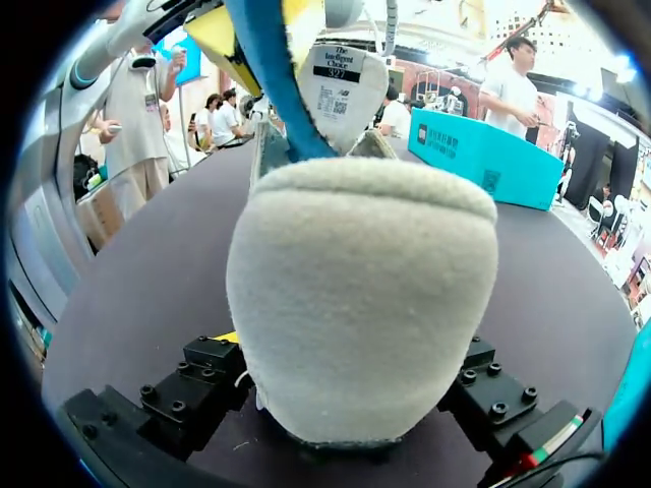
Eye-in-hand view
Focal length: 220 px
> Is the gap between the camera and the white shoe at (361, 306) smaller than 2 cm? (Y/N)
N.
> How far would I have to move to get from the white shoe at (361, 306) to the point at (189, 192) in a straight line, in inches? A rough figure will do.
In the real scene, the white shoe at (361, 306) and the point at (189, 192) are separated by 17 in, point to point.
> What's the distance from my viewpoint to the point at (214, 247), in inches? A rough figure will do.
The distance from the camera to the point at (214, 247) is 8 in.
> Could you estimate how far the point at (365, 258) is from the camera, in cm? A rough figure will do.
In this image, the depth of the point at (365, 258) is roughly 4 cm.
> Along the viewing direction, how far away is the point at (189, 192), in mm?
The range from the camera to the point at (189, 192) is 328 mm.
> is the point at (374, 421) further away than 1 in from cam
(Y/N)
Y.
